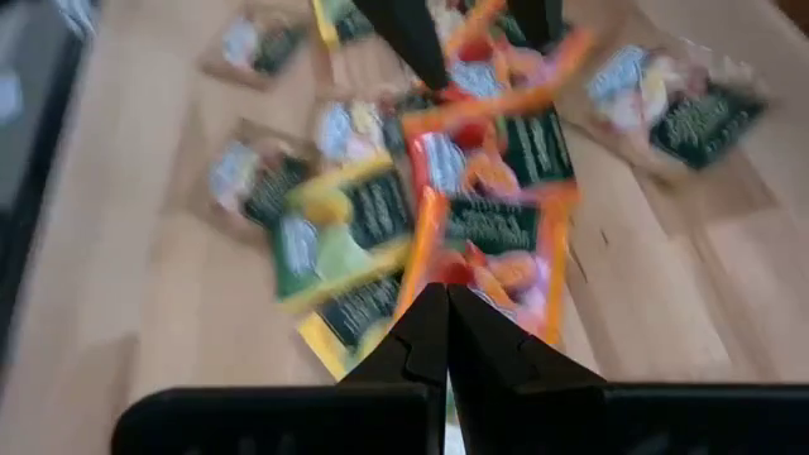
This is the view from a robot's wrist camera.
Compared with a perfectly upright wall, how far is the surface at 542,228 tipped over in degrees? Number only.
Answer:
86
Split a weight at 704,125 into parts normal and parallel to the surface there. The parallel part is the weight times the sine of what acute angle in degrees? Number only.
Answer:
3
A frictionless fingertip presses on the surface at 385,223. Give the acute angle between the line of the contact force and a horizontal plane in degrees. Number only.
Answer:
87
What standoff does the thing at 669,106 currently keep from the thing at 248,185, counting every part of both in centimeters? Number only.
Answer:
13.0
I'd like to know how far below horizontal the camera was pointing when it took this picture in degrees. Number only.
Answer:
61
